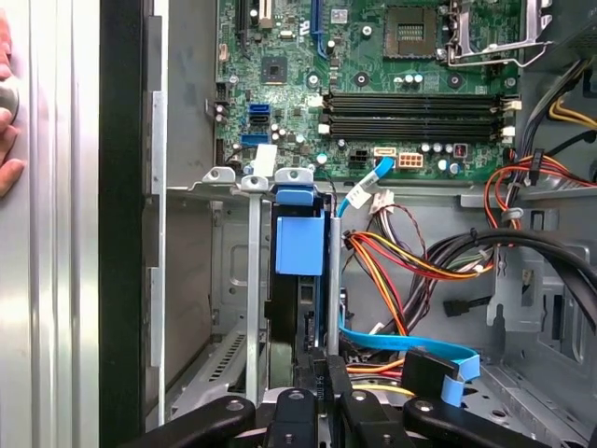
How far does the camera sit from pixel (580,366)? 0.216 m
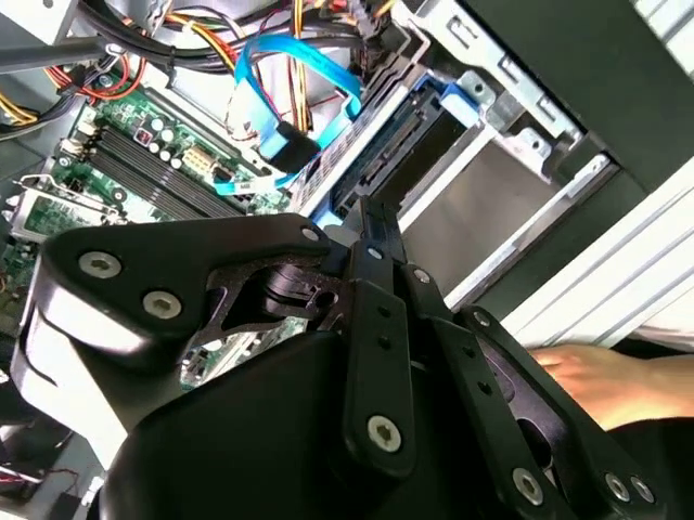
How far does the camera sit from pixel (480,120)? 0.181 m
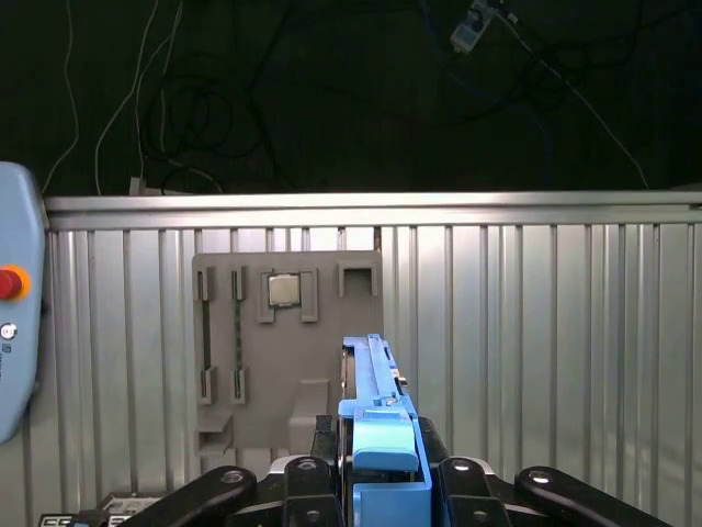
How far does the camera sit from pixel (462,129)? 1.317 m
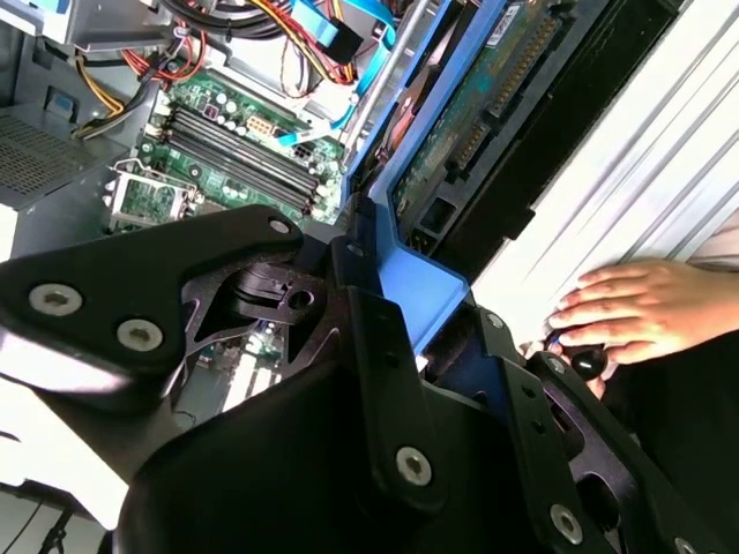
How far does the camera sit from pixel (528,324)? 0.504 m
